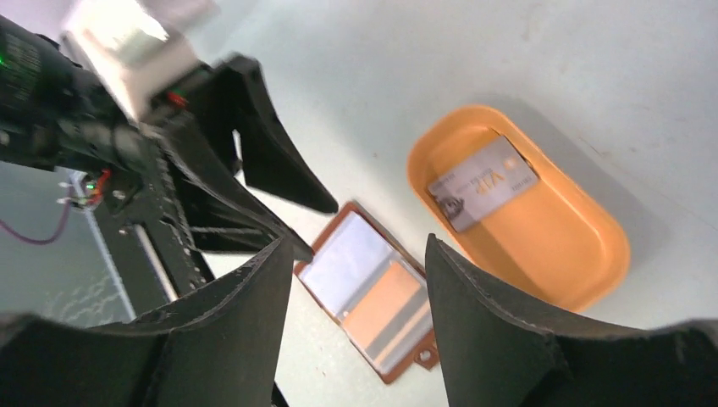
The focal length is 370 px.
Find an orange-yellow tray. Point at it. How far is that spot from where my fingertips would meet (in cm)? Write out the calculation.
Where the fingertips would meet: pixel (358, 245), depth ≈ 14.9 cm
Orange-yellow tray: pixel (549, 242), depth ≈ 31.4 cm
Forward = object depth - fingertip depth = 31.4 - 14.9 = 16.5 cm
Right of the fingertips ≈ 16.4 cm
Down from the fingertips ≈ 1.6 cm
Total distance = sqrt(forward^2 + right^2 + down^2) = sqrt(16.5^2 + 16.4^2 + 1.6^2) = 23.3 cm
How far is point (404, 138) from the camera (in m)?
0.39
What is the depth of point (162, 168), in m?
0.20
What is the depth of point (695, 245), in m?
0.28
